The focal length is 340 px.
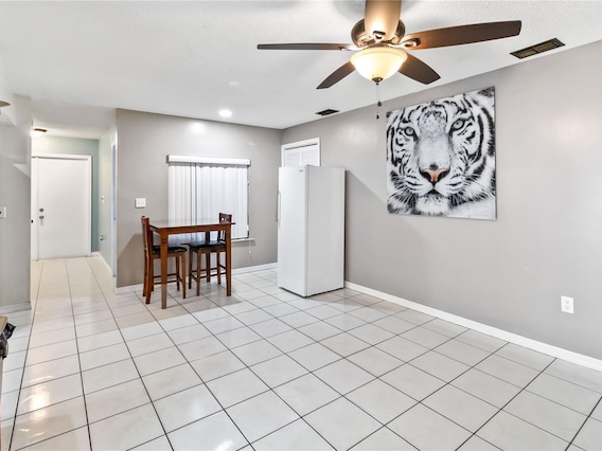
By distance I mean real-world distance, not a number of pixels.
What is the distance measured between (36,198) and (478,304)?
7187 mm

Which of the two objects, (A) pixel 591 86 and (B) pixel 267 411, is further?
(A) pixel 591 86

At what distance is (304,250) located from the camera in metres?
4.16

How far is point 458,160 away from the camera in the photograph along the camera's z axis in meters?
3.28

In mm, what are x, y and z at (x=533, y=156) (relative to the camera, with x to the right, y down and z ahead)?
(1899, -567, 2805)

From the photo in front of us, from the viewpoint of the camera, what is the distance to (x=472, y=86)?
3.17m

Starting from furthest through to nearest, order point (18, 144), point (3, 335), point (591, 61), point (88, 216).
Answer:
point (88, 216), point (18, 144), point (591, 61), point (3, 335)

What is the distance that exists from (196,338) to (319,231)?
6.33 ft

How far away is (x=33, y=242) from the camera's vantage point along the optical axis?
624 cm

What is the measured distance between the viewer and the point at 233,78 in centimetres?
320

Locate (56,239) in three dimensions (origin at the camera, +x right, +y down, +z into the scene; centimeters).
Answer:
(-456, 27, 641)

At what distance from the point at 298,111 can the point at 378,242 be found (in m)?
1.99

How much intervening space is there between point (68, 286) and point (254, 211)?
2767 mm

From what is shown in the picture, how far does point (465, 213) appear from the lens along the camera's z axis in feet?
10.7

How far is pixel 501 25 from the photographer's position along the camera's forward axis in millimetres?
1638

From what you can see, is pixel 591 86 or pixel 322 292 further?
pixel 322 292

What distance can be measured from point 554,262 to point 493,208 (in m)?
0.63

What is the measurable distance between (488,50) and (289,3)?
5.24 ft

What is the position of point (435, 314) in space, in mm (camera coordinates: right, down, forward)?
(1389, 928, 3561)

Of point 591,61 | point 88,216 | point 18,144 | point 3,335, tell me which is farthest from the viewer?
point 88,216

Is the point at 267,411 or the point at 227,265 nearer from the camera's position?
the point at 267,411

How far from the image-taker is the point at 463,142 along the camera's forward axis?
3234 mm

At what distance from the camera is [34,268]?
18.6 feet
